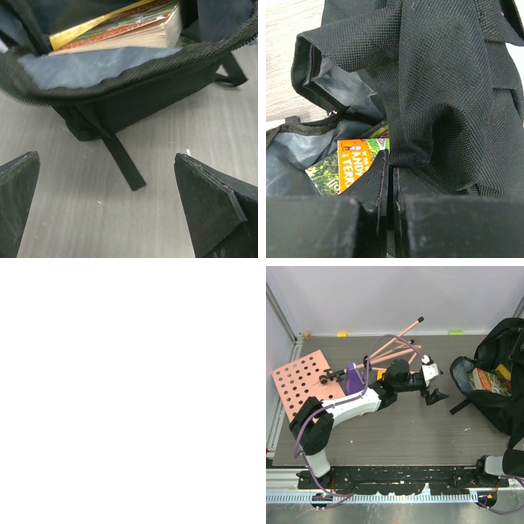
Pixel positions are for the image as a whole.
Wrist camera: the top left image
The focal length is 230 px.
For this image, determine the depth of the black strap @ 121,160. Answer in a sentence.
The black strap @ 121,160 lies at roughly 39.9 centimetres from the camera.

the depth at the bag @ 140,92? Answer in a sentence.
The depth of the bag @ 140,92 is 39.4 centimetres.

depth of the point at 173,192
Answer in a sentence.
Measured from the camera, the point at 173,192 is 36.2 centimetres away.

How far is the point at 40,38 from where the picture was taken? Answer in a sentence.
Relative to the camera, the point at 40,38 sits at a depth of 36.6 centimetres.

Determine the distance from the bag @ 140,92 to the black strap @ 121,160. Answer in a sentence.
A straight line from the bag @ 140,92 to the black strap @ 121,160 would be 12.1 centimetres long.

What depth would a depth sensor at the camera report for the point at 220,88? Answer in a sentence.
The point at 220,88 has a depth from the camera of 47.1 centimetres.

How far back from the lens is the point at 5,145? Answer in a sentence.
The z-distance from the camera to the point at 5,145 is 43.6 centimetres.

